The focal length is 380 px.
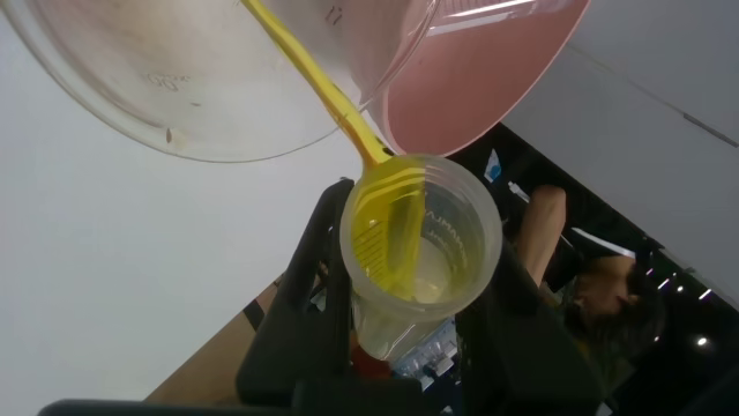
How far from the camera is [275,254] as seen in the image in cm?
33.8

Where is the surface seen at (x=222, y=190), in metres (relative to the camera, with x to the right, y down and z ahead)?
(-0.092, -0.014, 0.239)

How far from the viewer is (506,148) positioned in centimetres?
91.1

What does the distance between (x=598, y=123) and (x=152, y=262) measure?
0.464 metres

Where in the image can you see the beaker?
(173, 98)

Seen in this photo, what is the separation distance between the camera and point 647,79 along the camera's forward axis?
0.318 m

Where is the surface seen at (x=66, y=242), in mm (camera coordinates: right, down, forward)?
(-156, 16, 193)

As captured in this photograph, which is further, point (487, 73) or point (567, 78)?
point (567, 78)

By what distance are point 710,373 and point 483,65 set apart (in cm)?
236.1

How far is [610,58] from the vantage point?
1.098 feet

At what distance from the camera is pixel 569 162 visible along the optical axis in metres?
0.567

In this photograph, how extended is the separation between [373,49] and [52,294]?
22.2cm

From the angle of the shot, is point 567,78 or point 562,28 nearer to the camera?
point 562,28

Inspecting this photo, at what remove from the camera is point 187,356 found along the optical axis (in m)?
0.373

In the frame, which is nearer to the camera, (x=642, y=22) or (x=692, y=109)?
(x=642, y=22)

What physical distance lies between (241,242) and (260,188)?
2.19 inches

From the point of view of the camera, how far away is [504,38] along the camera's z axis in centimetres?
23.8

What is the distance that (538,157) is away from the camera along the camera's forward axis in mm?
869
